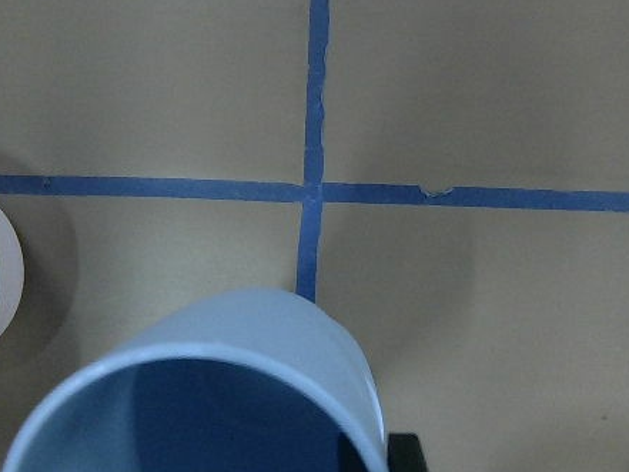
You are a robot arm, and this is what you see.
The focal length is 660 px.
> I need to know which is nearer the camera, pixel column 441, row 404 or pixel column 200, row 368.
Pixel column 200, row 368
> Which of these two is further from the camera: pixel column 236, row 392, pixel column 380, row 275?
Pixel column 380, row 275
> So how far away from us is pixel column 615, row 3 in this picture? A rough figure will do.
320 mm
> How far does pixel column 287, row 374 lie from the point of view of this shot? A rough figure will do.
147 mm
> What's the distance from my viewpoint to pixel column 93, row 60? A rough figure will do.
344 mm
